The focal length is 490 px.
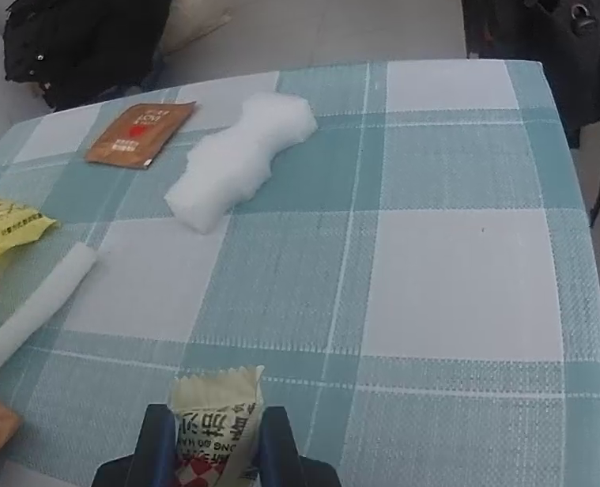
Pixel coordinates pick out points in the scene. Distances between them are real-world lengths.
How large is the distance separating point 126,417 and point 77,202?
0.157 m

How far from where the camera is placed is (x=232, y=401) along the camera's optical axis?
11.5cm

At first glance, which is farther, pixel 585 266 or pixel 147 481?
pixel 585 266

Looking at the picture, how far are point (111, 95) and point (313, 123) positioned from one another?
1053 mm

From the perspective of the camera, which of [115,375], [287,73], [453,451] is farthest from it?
[287,73]

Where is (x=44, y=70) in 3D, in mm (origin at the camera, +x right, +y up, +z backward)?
(-540, 397, -918)

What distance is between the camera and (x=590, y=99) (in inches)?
14.51

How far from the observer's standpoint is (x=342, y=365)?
0.170 meters

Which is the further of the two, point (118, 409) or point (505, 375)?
point (118, 409)

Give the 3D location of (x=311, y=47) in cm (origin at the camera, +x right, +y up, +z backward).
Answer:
(4.7, 53.1, -124.9)

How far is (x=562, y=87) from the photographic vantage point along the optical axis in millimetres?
364

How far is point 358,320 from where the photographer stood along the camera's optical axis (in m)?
0.181

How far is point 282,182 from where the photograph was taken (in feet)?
0.793

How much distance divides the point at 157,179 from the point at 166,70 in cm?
124.7

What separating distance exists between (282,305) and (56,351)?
0.112m

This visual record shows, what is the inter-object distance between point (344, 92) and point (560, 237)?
0.153 metres

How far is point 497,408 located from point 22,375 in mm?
208

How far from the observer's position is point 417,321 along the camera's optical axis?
174 millimetres

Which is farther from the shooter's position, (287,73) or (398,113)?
(287,73)

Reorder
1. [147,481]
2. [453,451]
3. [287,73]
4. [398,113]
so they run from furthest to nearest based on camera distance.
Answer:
1. [287,73]
2. [398,113]
3. [453,451]
4. [147,481]

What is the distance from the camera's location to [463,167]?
0.218 m

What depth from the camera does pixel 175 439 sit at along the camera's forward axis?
10.1 cm

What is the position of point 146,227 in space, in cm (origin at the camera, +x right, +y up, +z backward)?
(-8.0, 0.9, -24.7)
